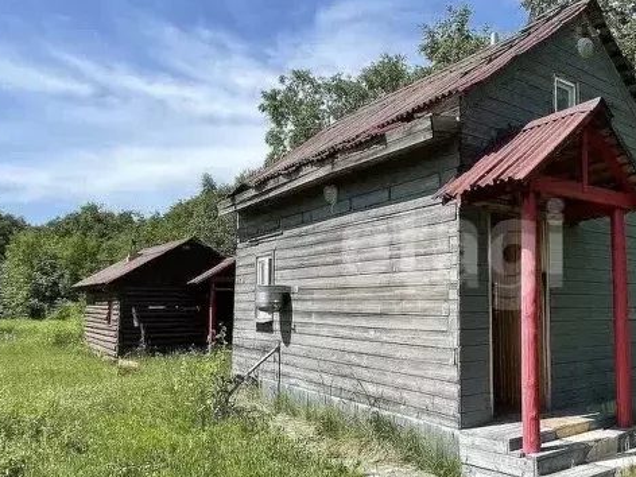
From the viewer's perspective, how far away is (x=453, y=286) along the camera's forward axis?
21.2 ft

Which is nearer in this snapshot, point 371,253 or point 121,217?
point 371,253

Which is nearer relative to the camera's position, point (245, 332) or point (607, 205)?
point (607, 205)

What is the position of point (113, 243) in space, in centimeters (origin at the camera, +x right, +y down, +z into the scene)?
(-1660, 49, 5377)

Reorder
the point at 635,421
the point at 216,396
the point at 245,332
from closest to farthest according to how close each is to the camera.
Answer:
the point at 635,421, the point at 216,396, the point at 245,332

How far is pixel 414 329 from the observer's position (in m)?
7.08

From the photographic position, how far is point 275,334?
11.4 metres

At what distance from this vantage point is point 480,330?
6471mm

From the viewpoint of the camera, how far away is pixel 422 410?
6.84 metres

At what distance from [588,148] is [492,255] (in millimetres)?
1795

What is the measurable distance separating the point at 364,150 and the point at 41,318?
43.5 metres

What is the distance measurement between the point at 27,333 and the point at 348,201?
29.1 metres

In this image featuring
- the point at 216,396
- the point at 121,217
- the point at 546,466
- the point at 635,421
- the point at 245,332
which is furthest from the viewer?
the point at 121,217

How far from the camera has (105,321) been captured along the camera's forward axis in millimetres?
24610

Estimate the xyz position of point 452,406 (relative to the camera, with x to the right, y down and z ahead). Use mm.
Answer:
(1638, 2011, 6308)

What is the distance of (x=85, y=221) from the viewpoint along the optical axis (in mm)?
73478

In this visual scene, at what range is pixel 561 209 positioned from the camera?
23.4 ft

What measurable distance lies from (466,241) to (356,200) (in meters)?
2.45

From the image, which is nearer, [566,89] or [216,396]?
[566,89]

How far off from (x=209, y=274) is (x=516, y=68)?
1562 cm

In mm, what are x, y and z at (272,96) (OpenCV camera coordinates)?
(-2023, -7989, 32574)

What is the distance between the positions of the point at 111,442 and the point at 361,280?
3899mm

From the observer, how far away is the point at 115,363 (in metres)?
21.4
